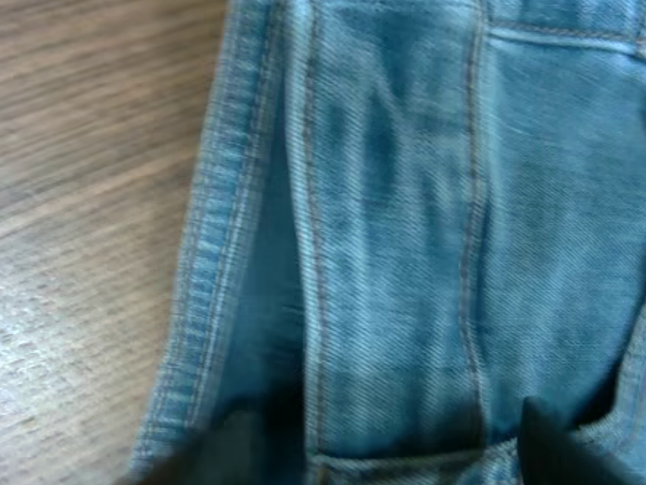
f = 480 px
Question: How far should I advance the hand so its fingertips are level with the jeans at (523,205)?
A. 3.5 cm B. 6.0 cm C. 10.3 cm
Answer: A.

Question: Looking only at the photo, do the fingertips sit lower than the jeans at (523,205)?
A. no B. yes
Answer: B.

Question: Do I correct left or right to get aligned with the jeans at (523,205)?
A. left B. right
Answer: B.

